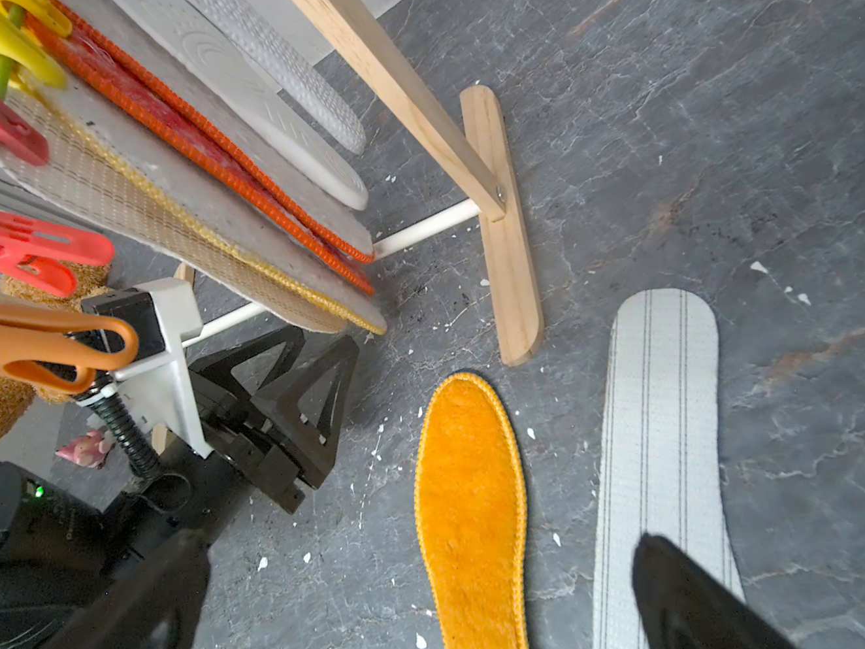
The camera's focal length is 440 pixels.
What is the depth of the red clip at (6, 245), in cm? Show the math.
Actual size ≈ 1.9 cm
Endpoints: (0, 272), (13, 215)
Size in the image = √((13 − 0)² + (272 − 215)²) = 58 px
Depth = focal length × actual size / size in the image = 440 × 1.9 / 58 = 14.4 cm
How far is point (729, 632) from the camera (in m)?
0.067
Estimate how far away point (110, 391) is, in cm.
18.3
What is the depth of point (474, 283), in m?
0.335
